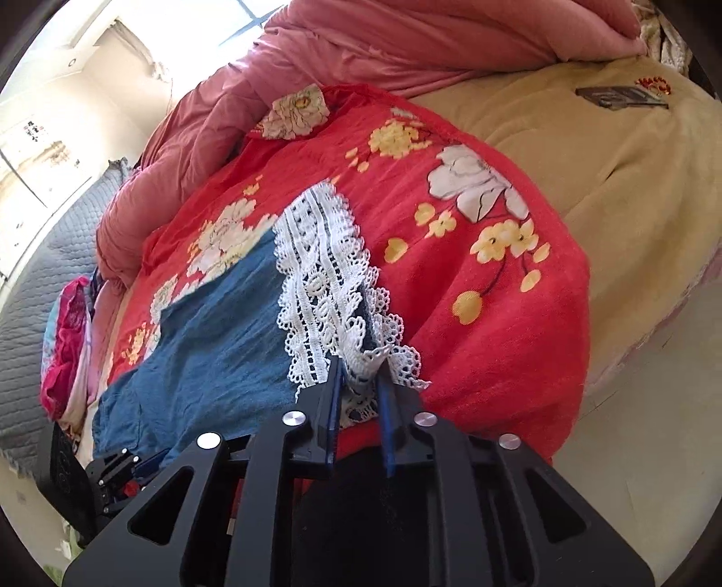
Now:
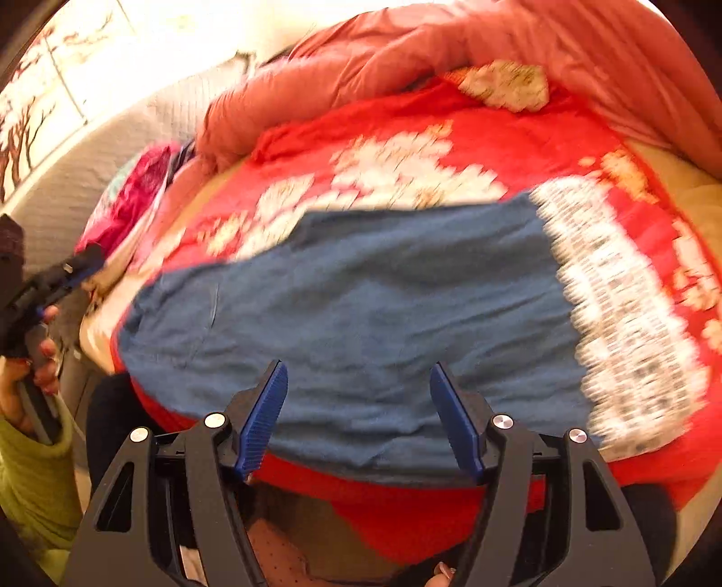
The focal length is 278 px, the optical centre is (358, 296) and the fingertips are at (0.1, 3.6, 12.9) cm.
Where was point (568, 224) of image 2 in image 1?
[291, 240]
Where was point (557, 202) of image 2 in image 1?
[288, 224]
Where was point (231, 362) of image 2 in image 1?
[146, 435]
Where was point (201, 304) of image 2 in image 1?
[130, 402]
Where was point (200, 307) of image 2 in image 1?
[131, 404]
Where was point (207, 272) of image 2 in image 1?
[128, 379]
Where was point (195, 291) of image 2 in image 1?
[124, 395]
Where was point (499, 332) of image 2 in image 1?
[246, 355]
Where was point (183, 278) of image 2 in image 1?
[115, 391]
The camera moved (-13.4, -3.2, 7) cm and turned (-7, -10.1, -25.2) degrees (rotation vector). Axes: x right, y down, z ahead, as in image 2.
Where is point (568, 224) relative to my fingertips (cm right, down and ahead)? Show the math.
Same point in image 1: (291, 240)
Lens distortion: too large to triangulate
Estimated depth: about 14.9 cm
Right of the camera: about 14.8 cm
Down from the camera: about -5.1 cm
Offset = (right, down, depth) - fingertips = (14.8, -5.1, 14.9) - (0.1, 3.6, 12.9) = (14.7, -8.7, 2.0) cm
If I closed now, would that point be between the fingertips? no
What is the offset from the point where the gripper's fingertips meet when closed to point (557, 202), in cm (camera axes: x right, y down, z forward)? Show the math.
Same point in image 1: (288, 224)
Lens distortion: too large to triangulate
Estimated depth: about 16.0 cm
Right of the camera: about 15.0 cm
Down from the camera: about -7.0 cm
Offset = (right, down, depth) - fingertips = (15.0, -7.0, 16.0) - (0.1, 3.6, 12.9) = (14.9, -10.6, 3.1) cm
If I closed now, would that point be between the fingertips? no
